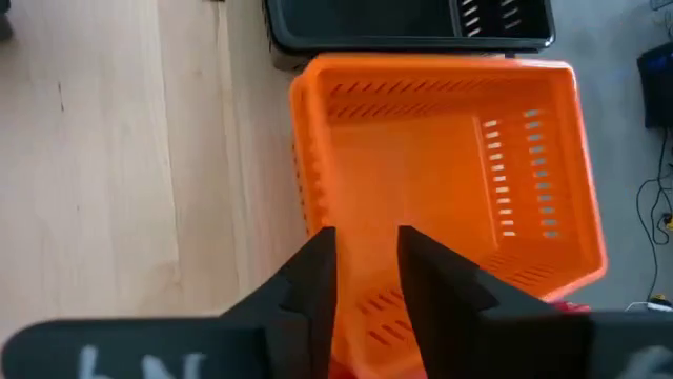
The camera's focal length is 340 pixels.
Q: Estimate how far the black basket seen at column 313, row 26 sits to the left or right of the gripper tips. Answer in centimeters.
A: left: 3.2 cm
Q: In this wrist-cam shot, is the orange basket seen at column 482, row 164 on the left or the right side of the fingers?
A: right
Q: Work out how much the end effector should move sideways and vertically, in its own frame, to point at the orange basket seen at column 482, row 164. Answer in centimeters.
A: right: 15.1 cm, down: 5.0 cm
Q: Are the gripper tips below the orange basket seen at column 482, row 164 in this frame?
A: yes
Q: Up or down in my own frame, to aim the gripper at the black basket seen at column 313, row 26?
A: up
